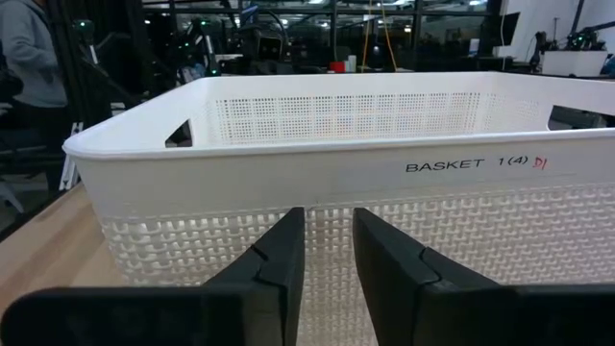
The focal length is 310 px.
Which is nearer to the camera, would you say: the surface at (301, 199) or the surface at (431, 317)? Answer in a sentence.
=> Looking at the surface at (301, 199) and the surface at (431, 317), what sits nearer the lens is the surface at (431, 317).
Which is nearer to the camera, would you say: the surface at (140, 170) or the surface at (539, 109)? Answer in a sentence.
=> Looking at the surface at (140, 170) and the surface at (539, 109), what sits nearer the lens is the surface at (140, 170).
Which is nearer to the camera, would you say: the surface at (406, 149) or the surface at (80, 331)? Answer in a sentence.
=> Looking at the surface at (406, 149) and the surface at (80, 331), what sits nearer the lens is the surface at (80, 331).
